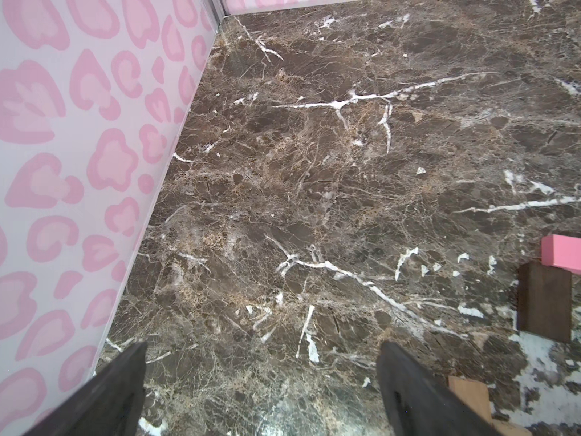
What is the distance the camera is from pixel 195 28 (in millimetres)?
467

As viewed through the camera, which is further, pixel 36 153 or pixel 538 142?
pixel 538 142

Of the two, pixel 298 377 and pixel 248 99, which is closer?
pixel 298 377

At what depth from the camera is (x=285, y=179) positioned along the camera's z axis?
1.135 ft

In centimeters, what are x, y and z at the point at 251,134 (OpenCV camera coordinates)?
(-6.4, -12.2, 37.9)

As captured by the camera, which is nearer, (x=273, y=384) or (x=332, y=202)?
(x=273, y=384)

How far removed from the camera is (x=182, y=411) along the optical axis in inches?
10.85

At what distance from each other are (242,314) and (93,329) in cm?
26.0

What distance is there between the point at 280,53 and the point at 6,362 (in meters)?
0.558

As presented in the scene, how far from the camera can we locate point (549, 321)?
0.243 meters

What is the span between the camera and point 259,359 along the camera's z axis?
281 mm

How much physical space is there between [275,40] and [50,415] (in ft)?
1.681

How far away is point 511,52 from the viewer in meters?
0.346

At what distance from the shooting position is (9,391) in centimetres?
25.5

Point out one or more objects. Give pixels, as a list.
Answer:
- tan block (467, 394)

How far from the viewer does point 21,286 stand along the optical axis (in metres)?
0.253

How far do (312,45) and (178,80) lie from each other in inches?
10.03

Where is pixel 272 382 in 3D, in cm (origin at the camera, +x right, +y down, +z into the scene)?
(-2.1, 17.1, 27.2)
